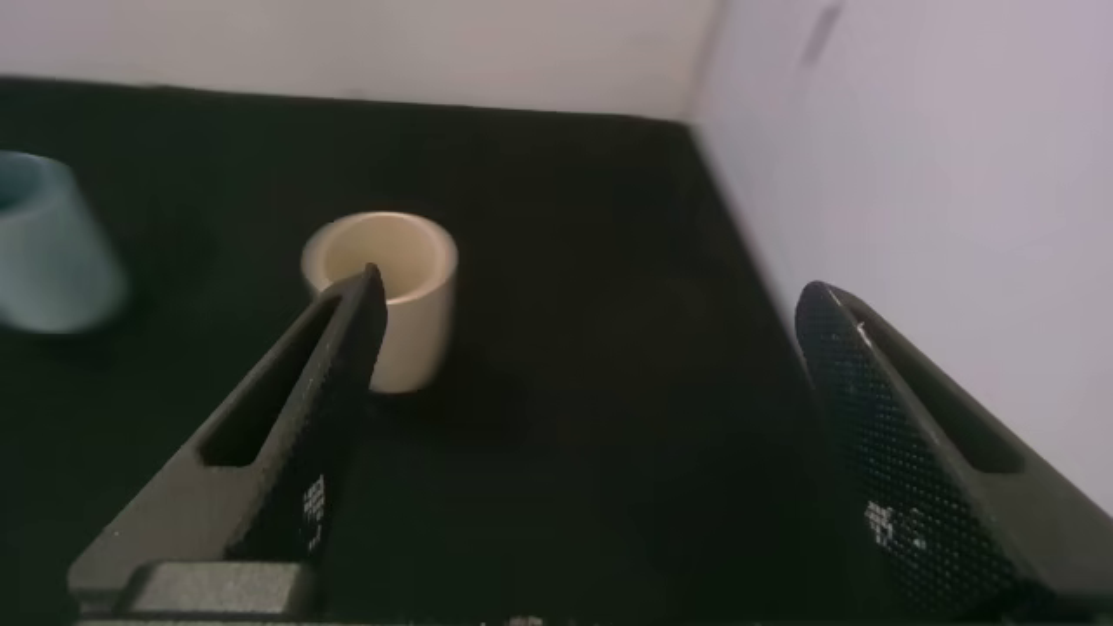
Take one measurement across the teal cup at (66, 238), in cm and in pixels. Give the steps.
Actual size ≈ 11.3 cm
Edge pixels: (66, 166), (66, 334)
Size in pixels = 334 - 166 = 168 px
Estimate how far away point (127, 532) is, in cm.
6.5
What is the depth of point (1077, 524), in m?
0.07
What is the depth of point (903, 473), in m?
0.08
